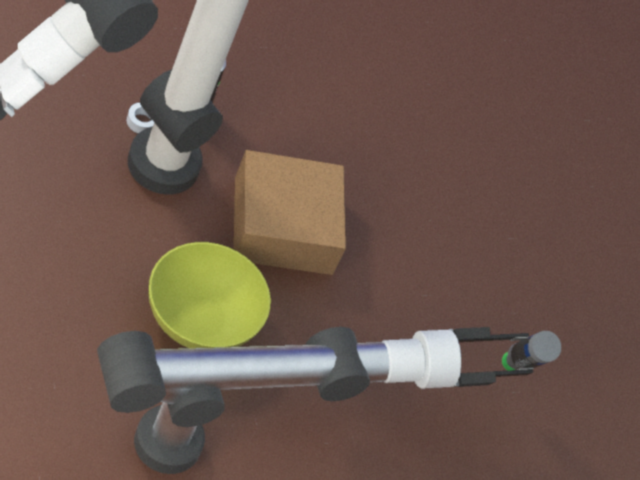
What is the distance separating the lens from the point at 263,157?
2.745m

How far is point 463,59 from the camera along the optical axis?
309.8 cm

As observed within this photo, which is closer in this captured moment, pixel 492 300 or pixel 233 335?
pixel 233 335

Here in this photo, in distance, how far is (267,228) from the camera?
8.749 feet

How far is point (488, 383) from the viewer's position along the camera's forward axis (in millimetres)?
2550

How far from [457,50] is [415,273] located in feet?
1.683

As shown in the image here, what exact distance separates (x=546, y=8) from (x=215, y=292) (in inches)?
38.11

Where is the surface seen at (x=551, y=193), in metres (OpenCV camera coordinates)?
(0.398, -0.080, 2.972)

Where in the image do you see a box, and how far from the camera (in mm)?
(289, 212), 2696 mm

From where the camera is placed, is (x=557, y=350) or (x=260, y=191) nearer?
(x=557, y=350)

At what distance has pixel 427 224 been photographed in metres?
2.858

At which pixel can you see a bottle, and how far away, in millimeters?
(532, 351), 2516 millimeters

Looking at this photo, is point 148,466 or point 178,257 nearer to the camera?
point 148,466

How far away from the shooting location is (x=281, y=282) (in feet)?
8.894

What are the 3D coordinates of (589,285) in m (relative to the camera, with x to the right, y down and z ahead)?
(0.449, 0.076, 2.878)

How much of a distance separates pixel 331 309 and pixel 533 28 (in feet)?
2.599

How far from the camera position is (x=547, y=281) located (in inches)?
112.53

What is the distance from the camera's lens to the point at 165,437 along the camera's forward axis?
7.958 ft

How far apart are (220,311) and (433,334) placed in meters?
0.343
